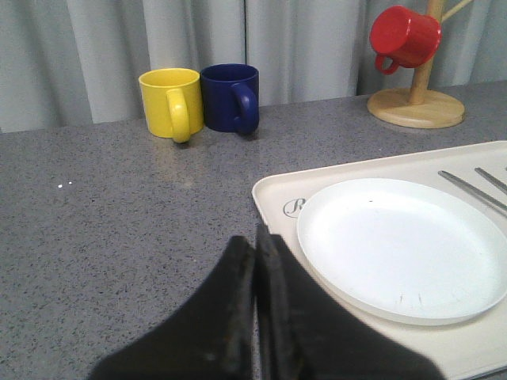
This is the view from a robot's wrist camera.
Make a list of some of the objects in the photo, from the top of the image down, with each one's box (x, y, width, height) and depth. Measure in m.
1. wooden mug tree: [368, 0, 104, 128], 0.625 m
2. red mug: [370, 6, 71, 68], 0.512 m
3. dark blue mug: [200, 63, 59, 72], 0.545 m
4. yellow mug: [139, 68, 65, 74], 0.524 m
5. beige tray: [252, 141, 255, 238], 0.282 m
6. metal chopstick: [438, 170, 69, 42], 0.456 m
7. white plate: [297, 178, 210, 147], 0.362 m

